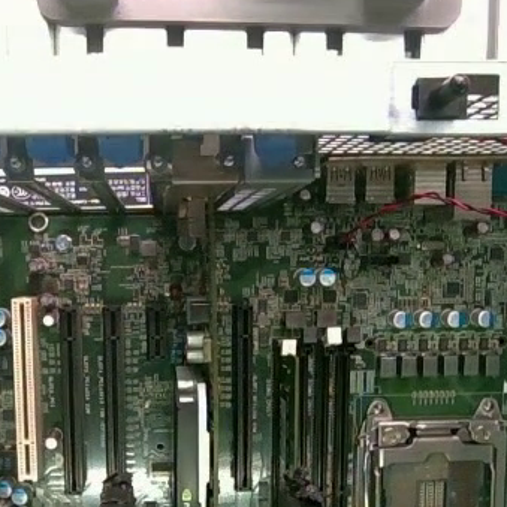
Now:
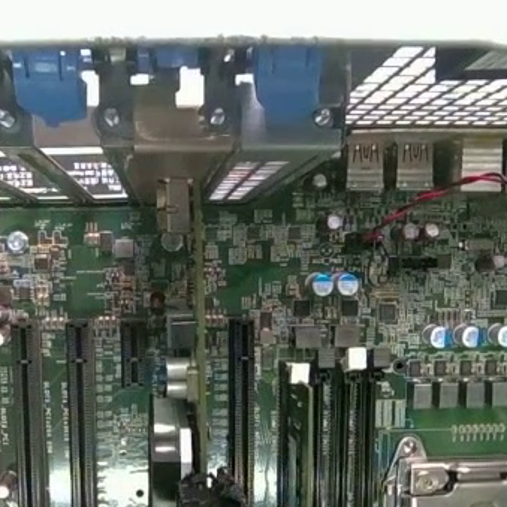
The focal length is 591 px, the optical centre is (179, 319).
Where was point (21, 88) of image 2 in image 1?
[103, 145]
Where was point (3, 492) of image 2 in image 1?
[52, 444]
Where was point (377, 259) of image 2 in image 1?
[351, 257]
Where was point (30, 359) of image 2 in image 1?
[74, 337]
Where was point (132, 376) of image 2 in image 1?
[156, 350]
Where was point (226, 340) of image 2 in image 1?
[230, 322]
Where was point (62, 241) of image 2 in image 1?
[98, 242]
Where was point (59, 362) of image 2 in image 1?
[96, 340]
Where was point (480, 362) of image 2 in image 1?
[435, 340]
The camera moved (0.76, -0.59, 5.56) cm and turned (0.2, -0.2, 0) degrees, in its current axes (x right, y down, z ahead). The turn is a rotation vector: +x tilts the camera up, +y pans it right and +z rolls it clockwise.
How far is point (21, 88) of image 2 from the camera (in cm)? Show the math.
Match in image 1: (103, 145)
Lens distortion: small
Without the rotation = (103, 145) rotated by (-0.2, 0.2, 0) degrees = (105, 147)
Disparity in x = 105 - 21 = 84 px
Pixels from centre = 105 - 179 = -74 px
Depth = (focal length * move right - pixels from centre * move ahead) / disparity = (591 * 0.76 - (-74) * 5.56) / 84 = (449.16 - (-411.44)) / 84 = 860.6 / 84 = 10.2 cm
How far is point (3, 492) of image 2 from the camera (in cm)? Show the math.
Match in image 1: (52, 444)
Lens distortion: small
Without the rotation = (52, 444) rotated by (-0.2, 0.2, 0) degrees = (54, 446)
Disparity in x = 54 - 3 = 51 px
Pixels from centre = 54 - 179 = -125 px
Depth = (focal length * move right - pixels from centre * move ahead) / disparity = (591 * 0.76 - (-125) * 5.56) / 51 = (449.16 - (-695)) / 51 = 1144.16 / 51 = 22.4 cm
